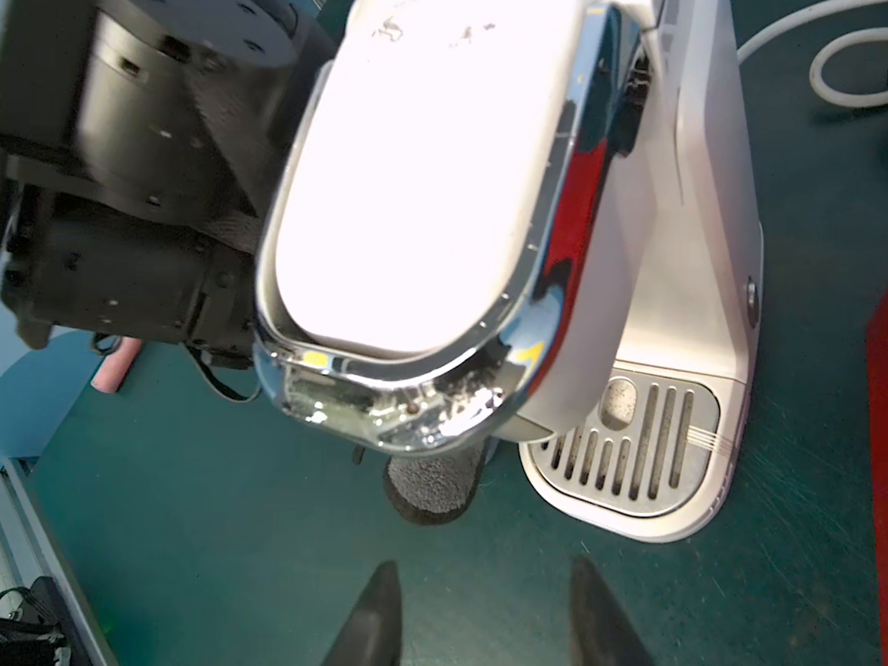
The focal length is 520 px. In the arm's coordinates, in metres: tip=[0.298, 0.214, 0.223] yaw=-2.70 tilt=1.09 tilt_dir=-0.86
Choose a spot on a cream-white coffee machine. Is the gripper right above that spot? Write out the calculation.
Cream-white coffee machine: at (437, 150)
Spot straight below the gripper: (668, 645)
Error right in the image ≈ 0.001 m
Error up in the image ≈ 0.093 m
Image right, in the arm's axes = (cos(yaw), sin(yaw)) = (cos(-2.70), sin(-2.70)) = (-0.904, -0.427)
Image up, in the arm's axes = (-sin(yaw), cos(yaw)) = (0.427, -0.904)
Move = error right × image right + error up × image up = 0.001 × (-0.904, -0.427) + 0.093 × (0.427, -0.904) = (0.039, -0.084) m
Goal = tip + move = (0.298, 0.214) + (0.039, -0.084) = (0.337, 0.130) m
Distance to move = √(0.039² + (-0.084)²) = 0.093 m
Lined up (within 0.02 m)? 0.093 ≥ 0.02, so no
